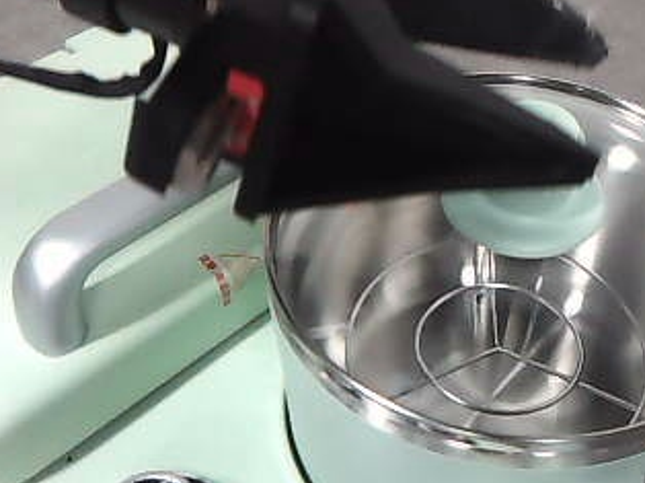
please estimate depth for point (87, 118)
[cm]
41.9 centimetres
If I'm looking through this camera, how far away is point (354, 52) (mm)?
204 millimetres
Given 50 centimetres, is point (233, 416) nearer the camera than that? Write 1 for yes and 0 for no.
1
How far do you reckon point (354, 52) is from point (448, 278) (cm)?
13.8 centimetres
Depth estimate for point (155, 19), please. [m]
0.228 metres
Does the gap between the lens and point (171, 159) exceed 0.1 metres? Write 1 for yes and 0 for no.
1
